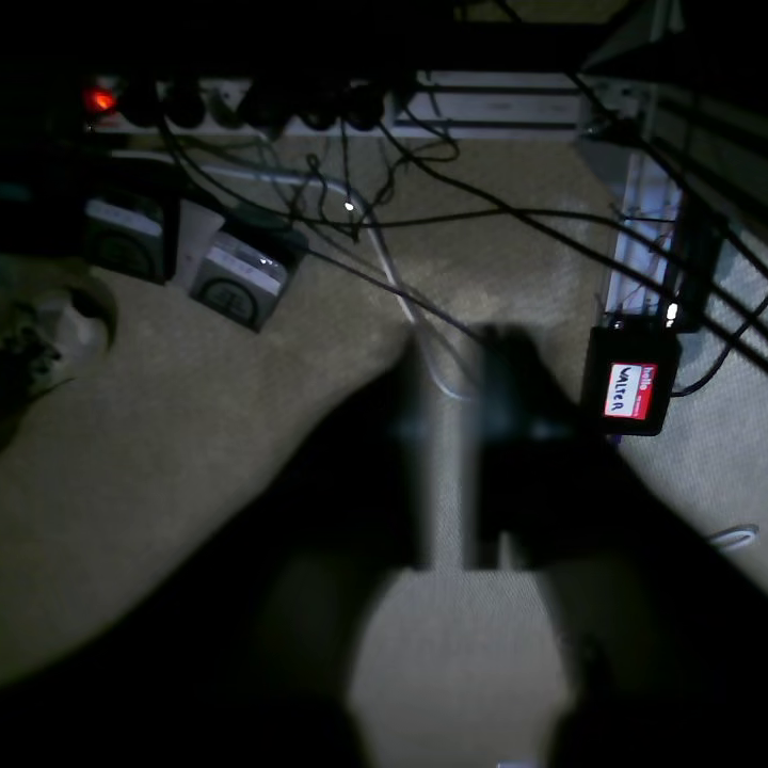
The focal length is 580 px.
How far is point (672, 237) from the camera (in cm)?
57.3
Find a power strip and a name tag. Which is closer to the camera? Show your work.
Power strip: at (100, 99), depth ≈ 52.9 cm
Name tag: at (629, 385), depth ≈ 67.8 cm
Depths: 52.9 < 67.8
Closer to the camera: power strip
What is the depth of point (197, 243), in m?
0.692
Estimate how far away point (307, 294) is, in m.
0.755
